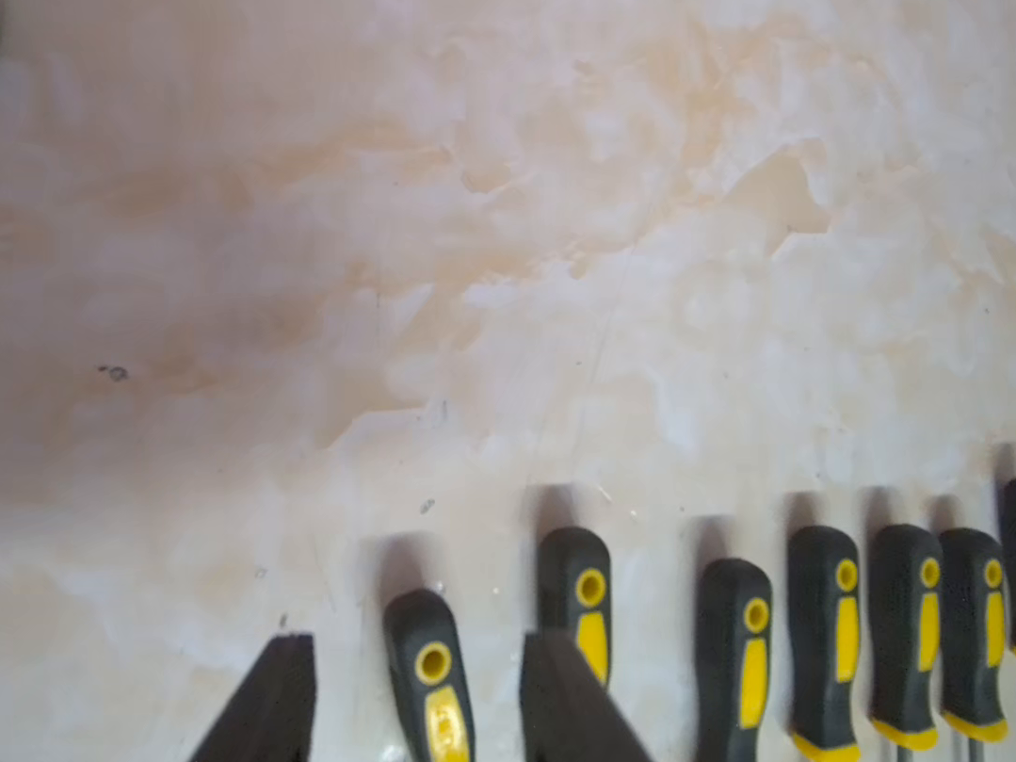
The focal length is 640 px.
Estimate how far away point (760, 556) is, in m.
0.19
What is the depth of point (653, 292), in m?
0.19
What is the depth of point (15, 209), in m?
0.13
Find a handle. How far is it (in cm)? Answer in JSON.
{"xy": [420, 624], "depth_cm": 14.0}
